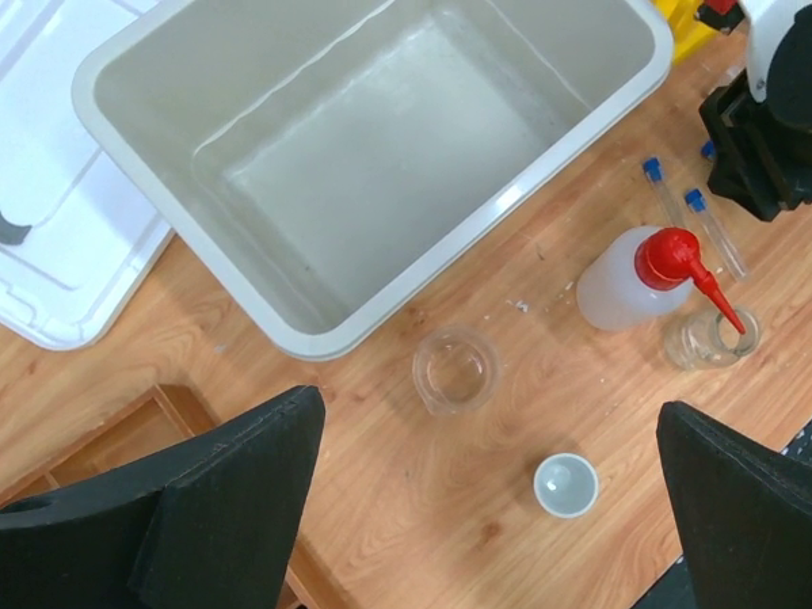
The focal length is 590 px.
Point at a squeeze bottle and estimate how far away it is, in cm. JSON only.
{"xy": [633, 288], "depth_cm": 36.1}
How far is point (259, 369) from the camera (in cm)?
44.2
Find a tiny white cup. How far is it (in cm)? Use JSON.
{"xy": [565, 482], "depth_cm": 42.3}
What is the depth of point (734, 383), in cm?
46.8
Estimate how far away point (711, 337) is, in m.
0.407
